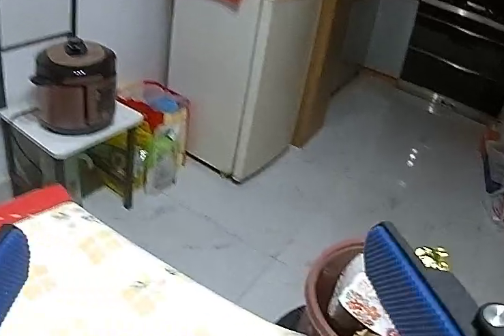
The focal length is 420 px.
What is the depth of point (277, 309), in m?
1.291
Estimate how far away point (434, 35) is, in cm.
280.1
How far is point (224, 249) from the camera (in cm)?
152.5
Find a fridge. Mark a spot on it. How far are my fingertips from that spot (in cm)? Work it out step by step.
Where the fingertips would meet: at (197, 221), depth ≈ 13.1 cm
Fridge: at (241, 60), depth ≈ 164.0 cm
Forward = object depth - fingertip depth = 164.0 - 13.1 = 150.9 cm
Right of the fingertips ≈ 16.9 cm
Down from the fingertips ≈ -23.5 cm
Total distance = √(forward² + right² + down²) = √(150.9² + 16.9² + (-23.5)²) = 153.7 cm
